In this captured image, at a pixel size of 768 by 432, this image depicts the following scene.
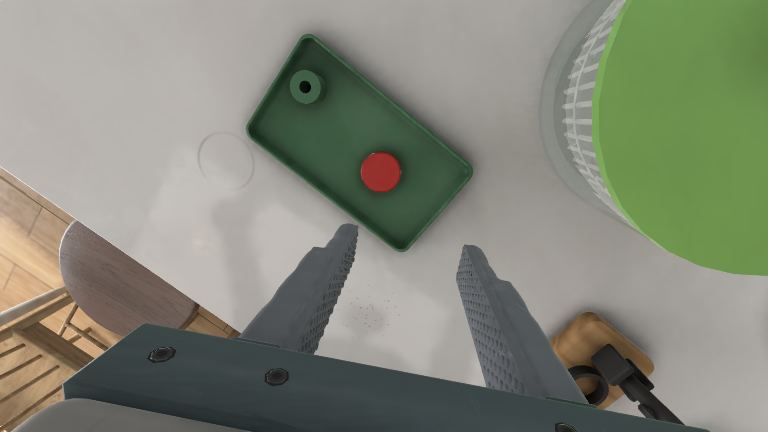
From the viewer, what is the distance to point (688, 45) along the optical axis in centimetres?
19.5

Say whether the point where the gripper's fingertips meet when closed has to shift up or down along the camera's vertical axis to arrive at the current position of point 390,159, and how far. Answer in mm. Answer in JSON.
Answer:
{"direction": "up", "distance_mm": 85}

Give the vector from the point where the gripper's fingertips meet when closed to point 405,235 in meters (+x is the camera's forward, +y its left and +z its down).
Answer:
(0.193, -0.011, 0.001)

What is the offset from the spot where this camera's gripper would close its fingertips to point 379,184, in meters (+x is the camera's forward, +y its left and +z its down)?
(0.167, 0.020, -0.058)

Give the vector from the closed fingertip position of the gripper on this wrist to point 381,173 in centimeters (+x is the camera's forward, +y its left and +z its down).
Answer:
(16.3, 1.7, -7.0)

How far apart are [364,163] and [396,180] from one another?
0.04 m

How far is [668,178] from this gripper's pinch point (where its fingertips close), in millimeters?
178

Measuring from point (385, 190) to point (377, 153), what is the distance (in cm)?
4.2

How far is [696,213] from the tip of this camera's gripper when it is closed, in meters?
0.20

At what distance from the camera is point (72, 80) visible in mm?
387

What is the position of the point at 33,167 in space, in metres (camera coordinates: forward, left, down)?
(0.422, 0.444, -0.061)

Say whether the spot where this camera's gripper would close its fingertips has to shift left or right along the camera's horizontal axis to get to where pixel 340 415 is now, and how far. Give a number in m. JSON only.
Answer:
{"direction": "left", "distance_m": 0.023}

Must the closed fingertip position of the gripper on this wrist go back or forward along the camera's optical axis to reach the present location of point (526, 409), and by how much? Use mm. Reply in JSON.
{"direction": "back", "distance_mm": 137}

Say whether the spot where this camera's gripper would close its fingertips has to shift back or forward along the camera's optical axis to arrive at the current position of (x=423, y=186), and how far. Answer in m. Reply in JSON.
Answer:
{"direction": "forward", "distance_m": 0.175}

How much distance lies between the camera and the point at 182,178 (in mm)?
409

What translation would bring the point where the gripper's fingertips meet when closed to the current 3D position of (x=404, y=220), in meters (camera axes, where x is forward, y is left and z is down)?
(0.188, -0.010, -0.017)

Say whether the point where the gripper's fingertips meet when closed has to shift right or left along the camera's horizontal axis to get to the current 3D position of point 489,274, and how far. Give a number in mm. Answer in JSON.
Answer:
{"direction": "right", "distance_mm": 36}

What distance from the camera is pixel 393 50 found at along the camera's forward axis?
1.150 feet

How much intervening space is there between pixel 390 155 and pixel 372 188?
0.04 m

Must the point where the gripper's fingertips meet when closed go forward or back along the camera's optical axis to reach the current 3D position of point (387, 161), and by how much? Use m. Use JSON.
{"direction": "forward", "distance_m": 0.159}
